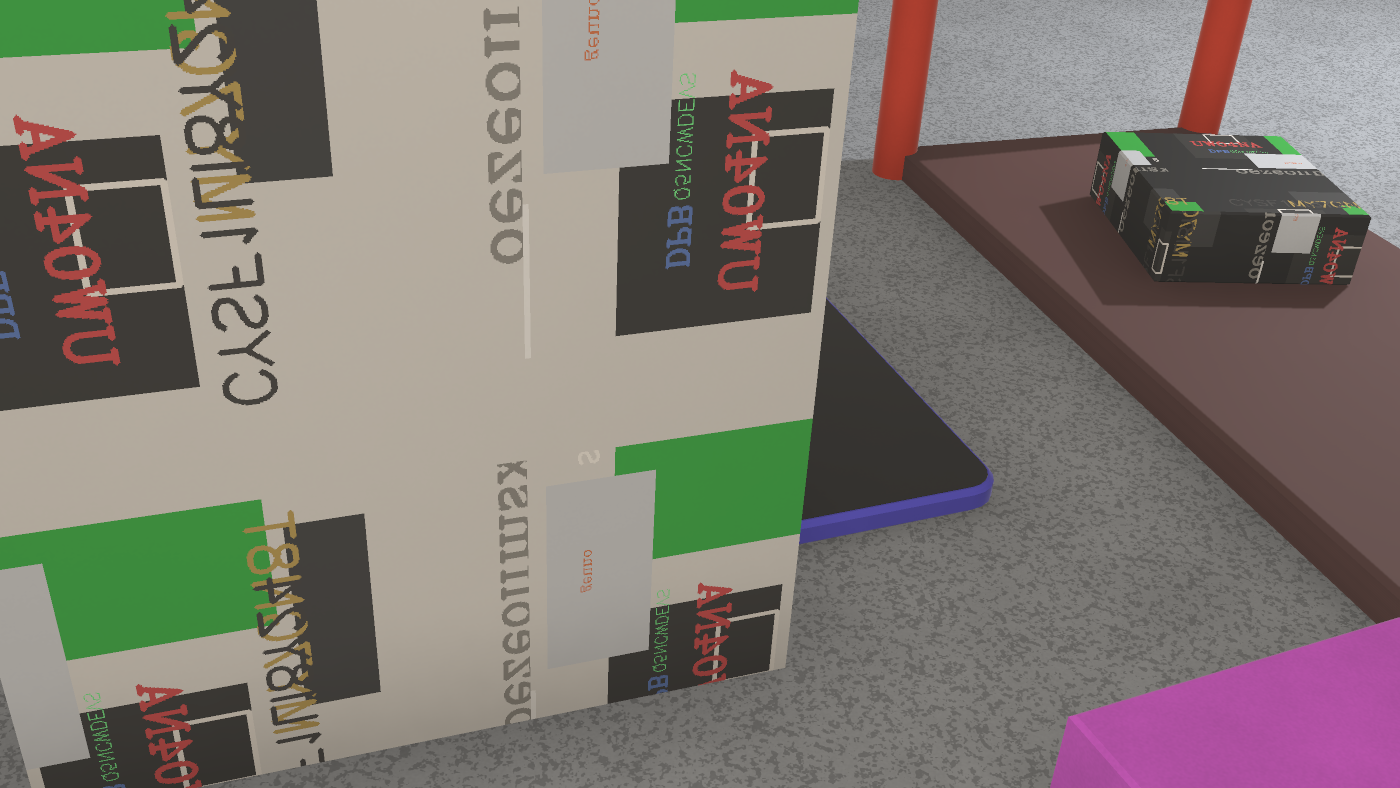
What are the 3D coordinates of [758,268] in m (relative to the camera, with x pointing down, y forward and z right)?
(-0.025, 0.280, 0.012)

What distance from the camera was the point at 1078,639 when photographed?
35.8 centimetres

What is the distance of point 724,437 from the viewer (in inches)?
11.76

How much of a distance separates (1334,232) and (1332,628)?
0.19m

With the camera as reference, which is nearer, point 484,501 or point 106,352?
point 106,352

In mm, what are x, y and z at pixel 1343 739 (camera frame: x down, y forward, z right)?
(69, 280, 129)

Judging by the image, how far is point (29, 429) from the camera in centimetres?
24.6

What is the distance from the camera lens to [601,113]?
25.1 centimetres

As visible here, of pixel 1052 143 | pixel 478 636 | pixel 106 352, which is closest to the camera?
pixel 106 352

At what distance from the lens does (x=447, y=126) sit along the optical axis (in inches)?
9.57

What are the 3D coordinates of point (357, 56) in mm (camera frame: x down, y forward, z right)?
(-56, 232, -57)

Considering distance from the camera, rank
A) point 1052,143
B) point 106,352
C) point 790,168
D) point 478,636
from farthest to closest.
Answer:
1. point 1052,143
2. point 478,636
3. point 790,168
4. point 106,352

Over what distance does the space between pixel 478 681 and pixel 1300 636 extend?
8.34 inches

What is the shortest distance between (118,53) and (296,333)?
0.06 metres

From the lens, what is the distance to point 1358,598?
37.4 cm

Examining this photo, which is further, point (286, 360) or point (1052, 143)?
point (1052, 143)

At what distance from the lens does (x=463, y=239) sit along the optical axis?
255 mm

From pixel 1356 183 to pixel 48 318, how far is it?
577 mm

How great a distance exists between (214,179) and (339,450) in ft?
0.20

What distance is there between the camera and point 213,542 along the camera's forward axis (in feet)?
0.89

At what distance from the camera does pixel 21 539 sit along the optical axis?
10.12 inches

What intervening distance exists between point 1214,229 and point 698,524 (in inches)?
11.07
